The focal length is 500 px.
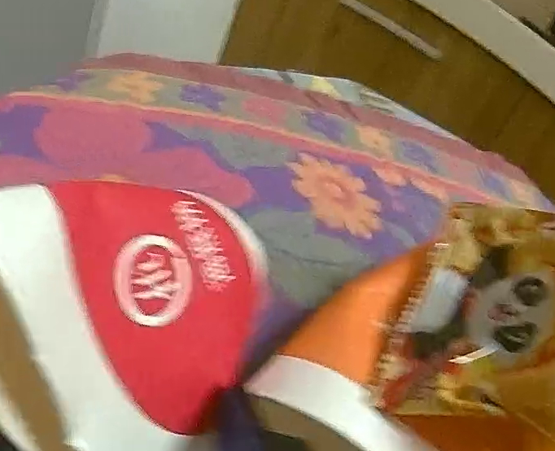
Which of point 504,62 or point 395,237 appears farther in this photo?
point 504,62

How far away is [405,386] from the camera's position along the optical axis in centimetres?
12.3

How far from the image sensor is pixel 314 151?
11.11 inches

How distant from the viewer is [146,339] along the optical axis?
0.103m

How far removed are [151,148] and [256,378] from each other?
0.138m

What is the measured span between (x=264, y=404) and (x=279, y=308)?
0.073 m

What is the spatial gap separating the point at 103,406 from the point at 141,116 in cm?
18.1

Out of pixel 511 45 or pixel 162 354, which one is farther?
pixel 511 45

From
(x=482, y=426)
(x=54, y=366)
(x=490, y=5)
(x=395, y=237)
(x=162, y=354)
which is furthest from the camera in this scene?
(x=490, y=5)

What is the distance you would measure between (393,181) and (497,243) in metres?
0.154

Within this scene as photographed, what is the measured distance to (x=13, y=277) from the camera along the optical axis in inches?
3.12

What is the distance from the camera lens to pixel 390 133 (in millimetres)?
345

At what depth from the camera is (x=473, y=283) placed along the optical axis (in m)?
0.141

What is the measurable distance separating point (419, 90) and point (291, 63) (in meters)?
0.192

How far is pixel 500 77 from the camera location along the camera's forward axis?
542 mm

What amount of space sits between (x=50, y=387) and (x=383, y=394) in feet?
0.273

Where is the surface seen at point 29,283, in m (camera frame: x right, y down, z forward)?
(-0.045, 0.010, 0.082)

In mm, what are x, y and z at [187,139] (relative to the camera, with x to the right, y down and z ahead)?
(-43, -43, 242)

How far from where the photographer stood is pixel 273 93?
318 mm

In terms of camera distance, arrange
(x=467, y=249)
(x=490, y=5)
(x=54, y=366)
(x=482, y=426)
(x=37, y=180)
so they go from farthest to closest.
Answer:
(x=490, y=5)
(x=37, y=180)
(x=467, y=249)
(x=482, y=426)
(x=54, y=366)

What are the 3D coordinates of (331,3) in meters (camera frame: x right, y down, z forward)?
(0.087, -0.293, 0.624)

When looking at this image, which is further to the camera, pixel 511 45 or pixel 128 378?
pixel 511 45

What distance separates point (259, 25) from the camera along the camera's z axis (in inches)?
27.52
